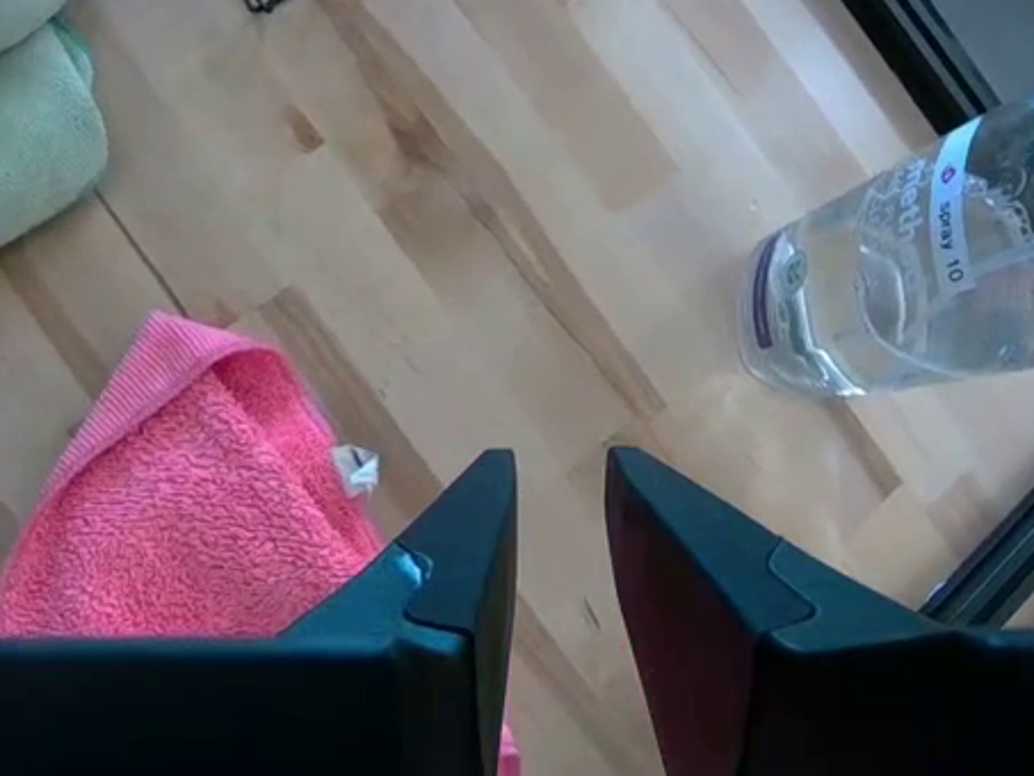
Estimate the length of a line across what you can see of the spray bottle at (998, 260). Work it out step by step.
True span ≈ 8.1 cm
Edges: (975, 120), (1017, 370)
Apparent span = √((1017 − 975)² + (370 − 120)²) = 254 px
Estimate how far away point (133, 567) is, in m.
0.24
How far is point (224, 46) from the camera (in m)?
0.31
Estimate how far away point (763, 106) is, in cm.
37.0
